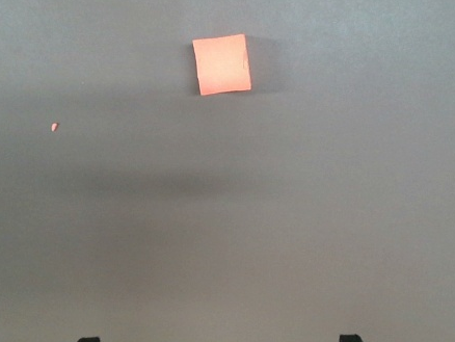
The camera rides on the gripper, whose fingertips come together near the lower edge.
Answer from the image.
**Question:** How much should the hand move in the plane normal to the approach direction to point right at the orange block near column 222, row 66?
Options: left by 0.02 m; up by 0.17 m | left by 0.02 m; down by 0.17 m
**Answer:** left by 0.02 m; up by 0.17 m

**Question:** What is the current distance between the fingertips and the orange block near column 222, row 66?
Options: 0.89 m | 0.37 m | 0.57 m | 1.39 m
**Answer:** 0.37 m

